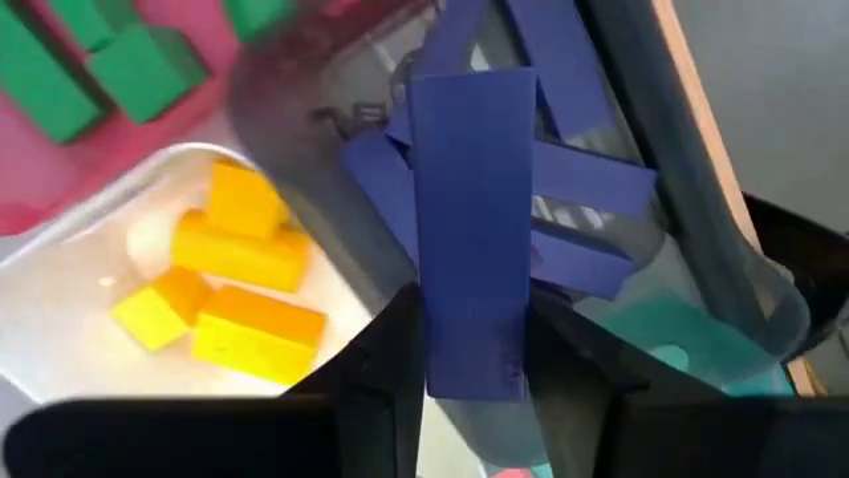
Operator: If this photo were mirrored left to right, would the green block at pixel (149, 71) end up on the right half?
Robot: yes
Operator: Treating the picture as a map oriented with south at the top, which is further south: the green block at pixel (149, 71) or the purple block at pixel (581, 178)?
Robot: the green block
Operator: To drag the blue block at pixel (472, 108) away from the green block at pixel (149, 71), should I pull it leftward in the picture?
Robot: no
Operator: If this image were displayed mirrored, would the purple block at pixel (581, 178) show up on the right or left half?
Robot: left
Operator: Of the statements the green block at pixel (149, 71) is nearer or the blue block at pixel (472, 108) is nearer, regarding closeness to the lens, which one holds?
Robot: the blue block is nearer
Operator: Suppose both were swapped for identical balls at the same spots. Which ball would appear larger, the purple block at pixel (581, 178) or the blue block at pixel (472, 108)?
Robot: the blue block
